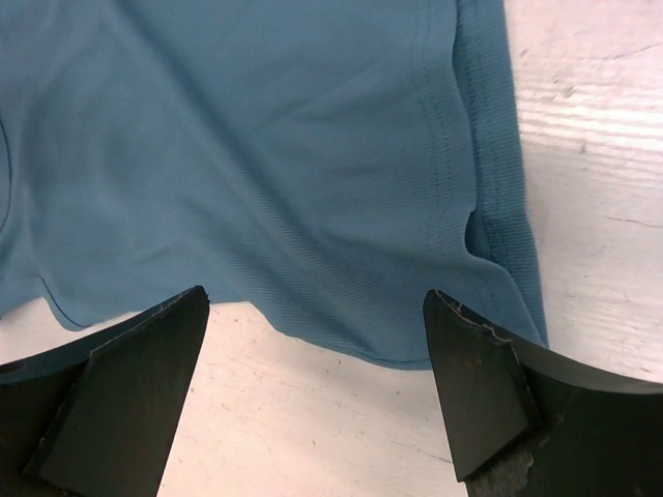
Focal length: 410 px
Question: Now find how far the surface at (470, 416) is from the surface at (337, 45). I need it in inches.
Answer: 6.4 inches.

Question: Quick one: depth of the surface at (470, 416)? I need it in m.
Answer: 0.102 meters.

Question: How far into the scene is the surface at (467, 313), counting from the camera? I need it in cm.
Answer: 11.8 centimeters.

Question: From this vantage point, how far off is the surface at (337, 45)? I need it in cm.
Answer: 18.4 centimeters.

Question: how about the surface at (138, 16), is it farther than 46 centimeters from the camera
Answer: No.

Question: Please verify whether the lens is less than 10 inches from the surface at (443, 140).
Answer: Yes.

